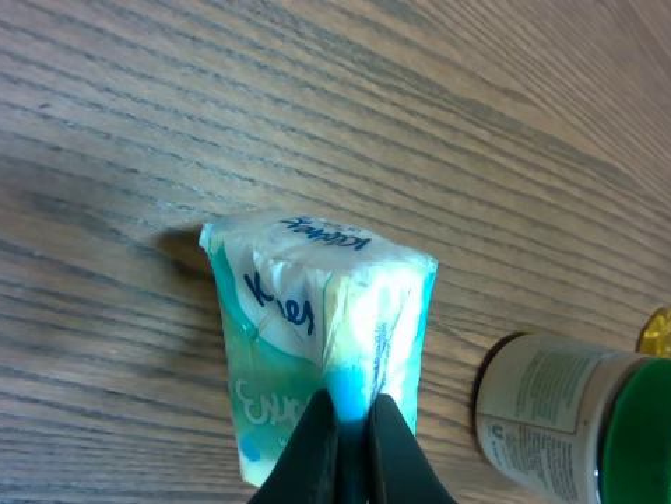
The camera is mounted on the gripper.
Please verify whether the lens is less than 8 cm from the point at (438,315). no
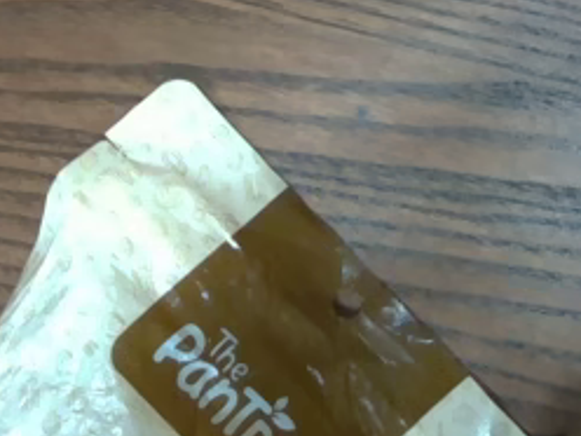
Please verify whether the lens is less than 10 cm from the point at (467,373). no
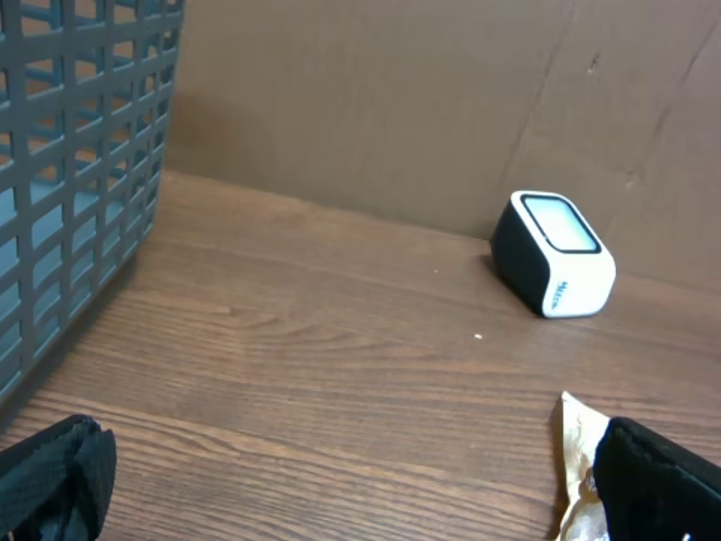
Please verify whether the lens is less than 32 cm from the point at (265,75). no
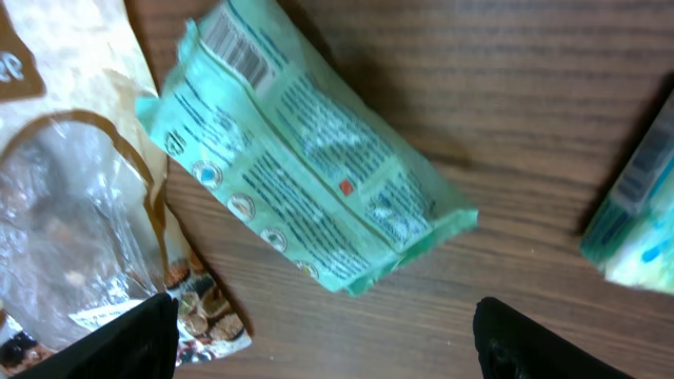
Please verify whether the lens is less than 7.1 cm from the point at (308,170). no
